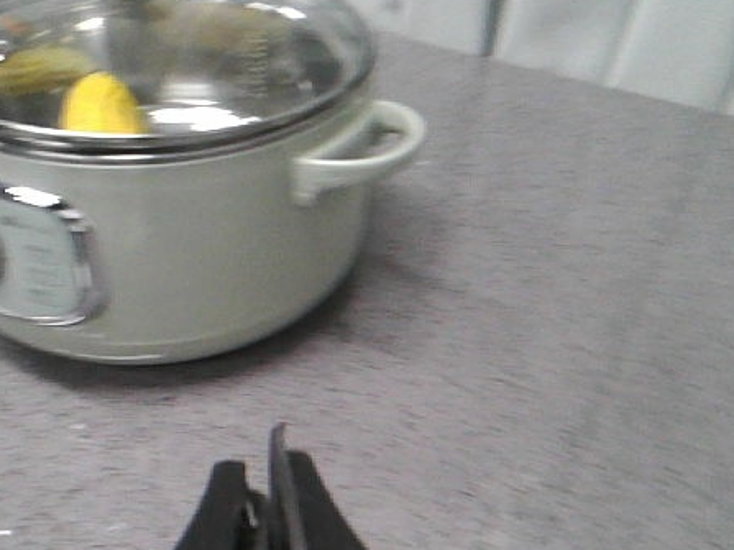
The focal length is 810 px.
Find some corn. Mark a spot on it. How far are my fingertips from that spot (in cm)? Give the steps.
Where the fingertips would meet: pixel (270, 521), depth ≈ 11.7 cm
Corn: pixel (99, 104), depth ≈ 42.2 cm
Forward = object depth - fingertip depth = 42.2 - 11.7 = 30.5 cm
Right of the fingertips ≈ -8.1 cm
Down from the fingertips ≈ -13.4 cm
Straight-line distance = sqrt(forward^2 + right^2 + down^2) = sqrt(30.5^2 + (-8.1)^2 + (-13.4)^2) = 34.3 cm
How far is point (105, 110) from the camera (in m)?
0.420
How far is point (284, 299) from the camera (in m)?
0.407
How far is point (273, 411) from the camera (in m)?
0.407
